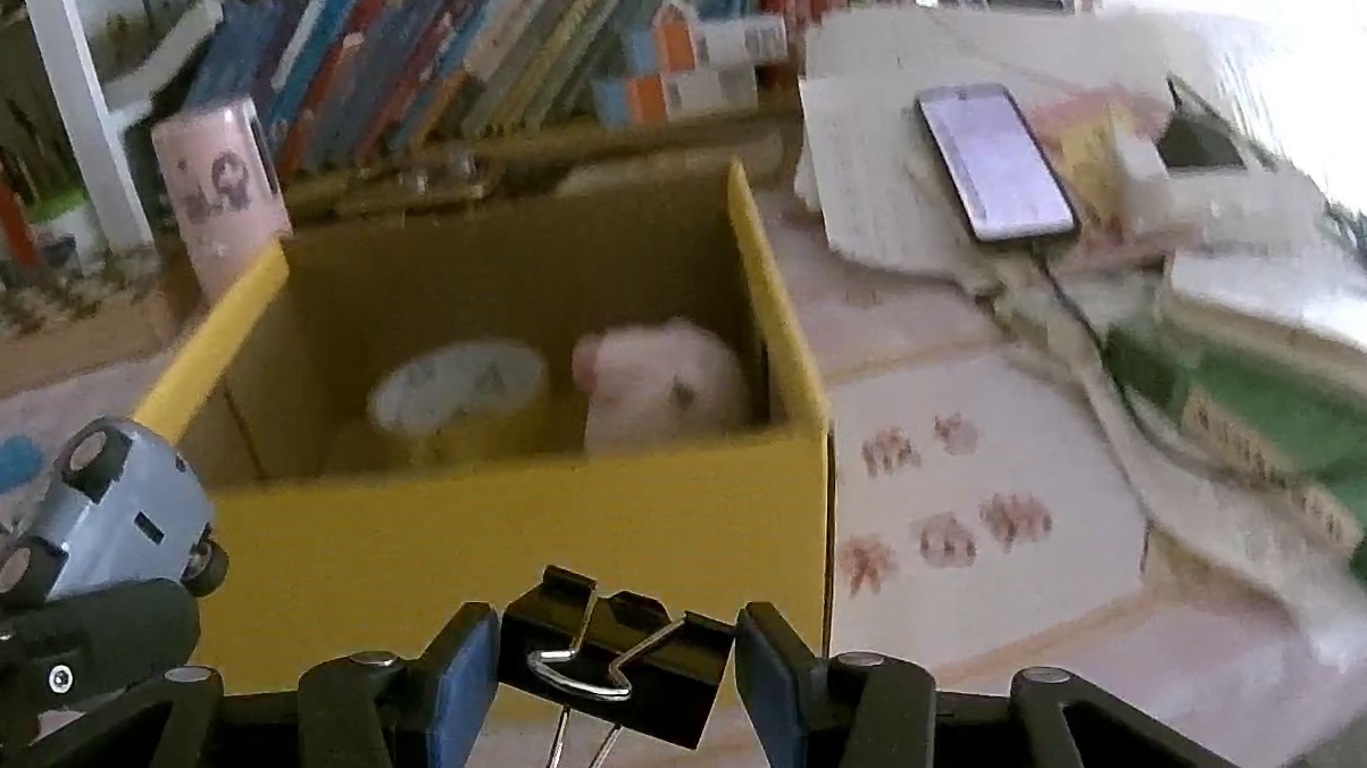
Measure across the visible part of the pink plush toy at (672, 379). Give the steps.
Actual span ~ 6.3 cm
Edges: (583, 396), (742, 367)
Span in the image = sqrt((742 - 583)**2 + (396 - 367)**2) = 162 px
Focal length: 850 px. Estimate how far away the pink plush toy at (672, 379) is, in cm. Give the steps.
Distance from the camera = focal length * actual span / span in the image = 850 * 6.3 / 162 = 33.1 cm
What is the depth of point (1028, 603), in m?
0.29
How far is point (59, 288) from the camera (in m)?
0.65
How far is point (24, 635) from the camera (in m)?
0.10
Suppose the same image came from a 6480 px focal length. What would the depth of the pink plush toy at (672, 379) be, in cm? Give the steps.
Distance from the camera = focal length * actual span / span in the image = 6480 * 6.3 / 162 = 252.0 cm
